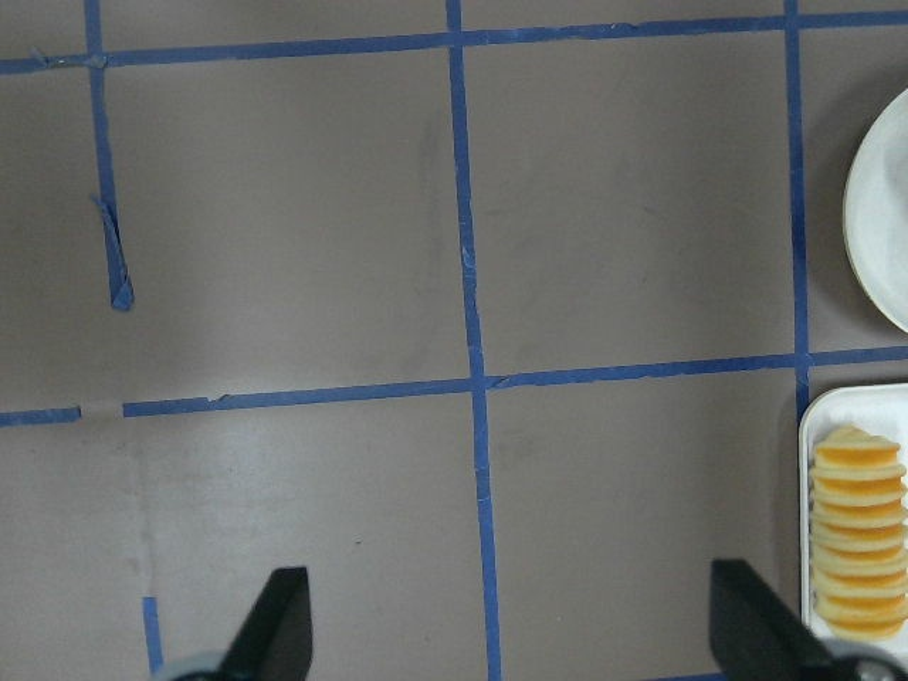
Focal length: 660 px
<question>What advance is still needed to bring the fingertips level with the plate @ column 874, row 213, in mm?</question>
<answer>approx. 325 mm</answer>
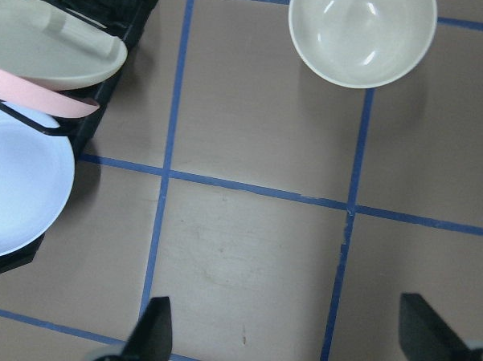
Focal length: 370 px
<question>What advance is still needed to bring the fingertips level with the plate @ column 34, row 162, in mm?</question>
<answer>approx. 331 mm</answer>
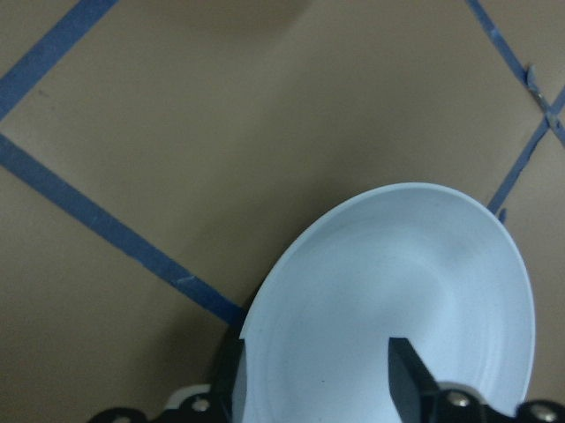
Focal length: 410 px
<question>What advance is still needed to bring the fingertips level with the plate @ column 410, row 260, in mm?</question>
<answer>approx. 84 mm</answer>
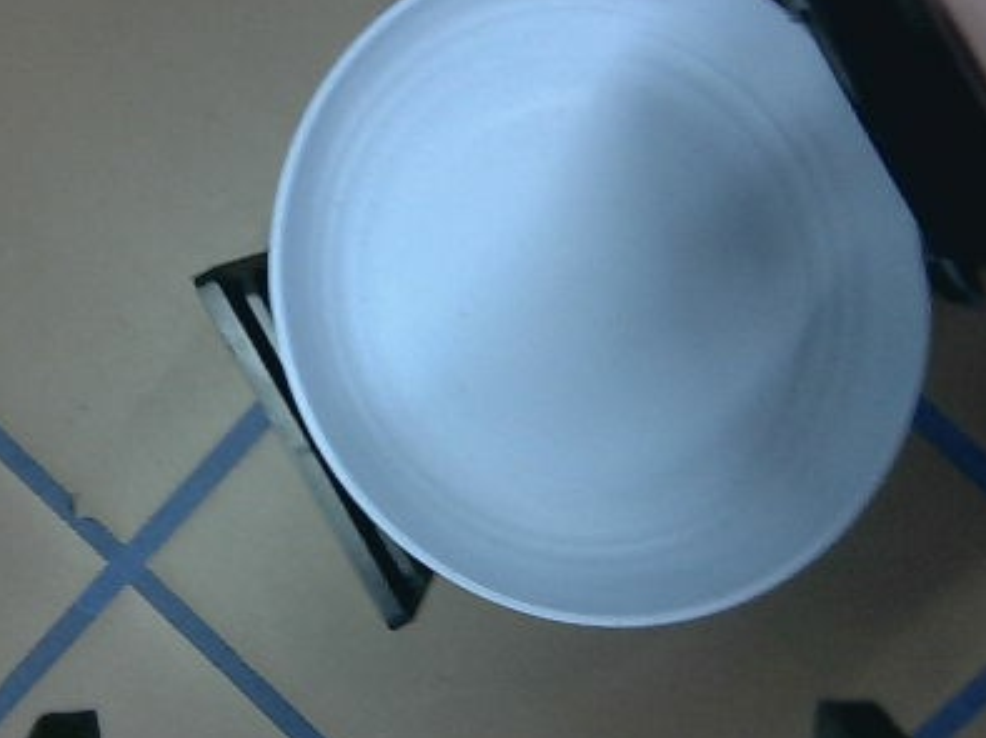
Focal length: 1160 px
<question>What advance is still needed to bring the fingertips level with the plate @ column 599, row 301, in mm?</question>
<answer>approx. 227 mm</answer>
